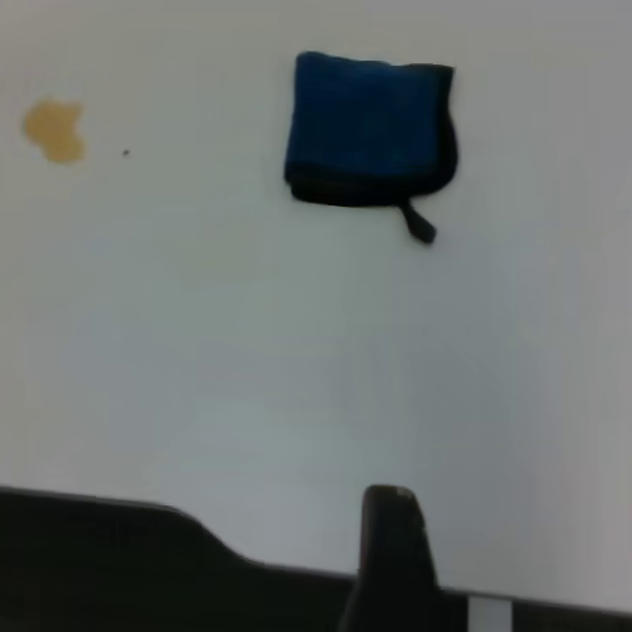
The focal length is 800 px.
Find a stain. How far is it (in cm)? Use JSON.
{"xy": [52, 119], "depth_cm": 58.6}
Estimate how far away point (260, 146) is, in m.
0.57
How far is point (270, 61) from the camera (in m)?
0.60
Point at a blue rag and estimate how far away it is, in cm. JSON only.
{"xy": [371, 144], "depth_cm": 54.4}
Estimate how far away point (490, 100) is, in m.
0.57
